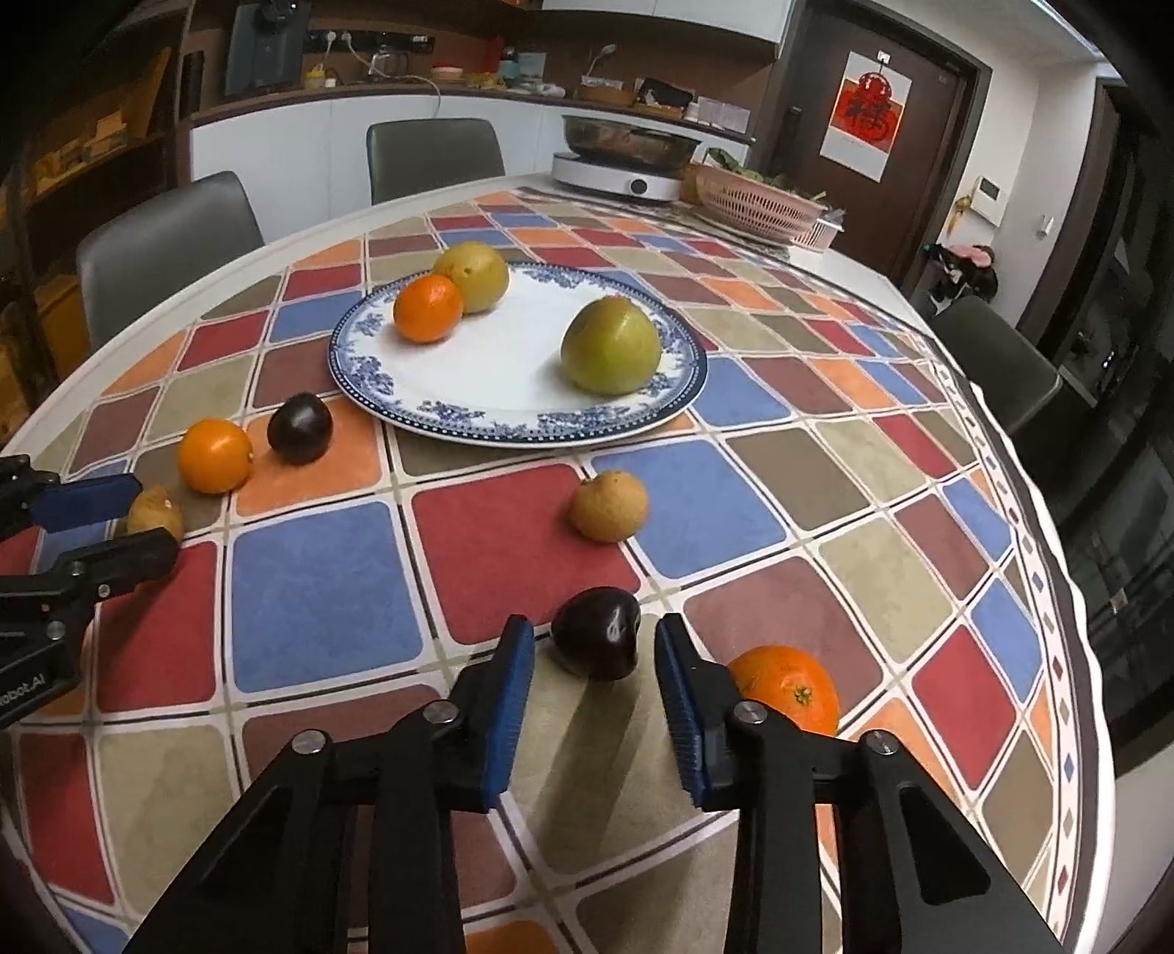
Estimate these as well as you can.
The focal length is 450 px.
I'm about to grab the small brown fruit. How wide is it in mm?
27 mm
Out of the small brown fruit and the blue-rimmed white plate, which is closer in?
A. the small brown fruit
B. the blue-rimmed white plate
A
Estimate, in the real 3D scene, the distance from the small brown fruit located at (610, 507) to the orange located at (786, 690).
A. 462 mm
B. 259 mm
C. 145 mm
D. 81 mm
D
